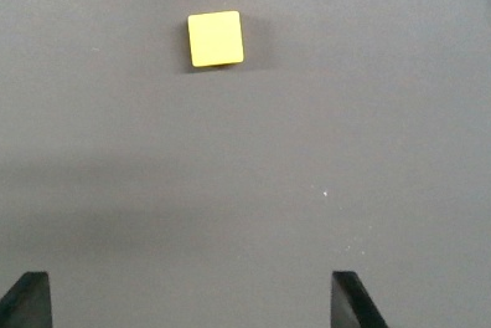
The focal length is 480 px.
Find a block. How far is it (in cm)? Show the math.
Pixel: (216, 39)
Opposite edges: (213, 13), (218, 67)
Apparent span = √((218 - 213)² + (67 - 13)²) = 54 px
Physical span ≈ 5.2 cm
Depth = focal length · physical span / apparent span = 480 · 5.2 / 54 = 46.2 cm
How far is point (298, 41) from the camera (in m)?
0.515
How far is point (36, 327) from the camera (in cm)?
14.0
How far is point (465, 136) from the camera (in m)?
0.531
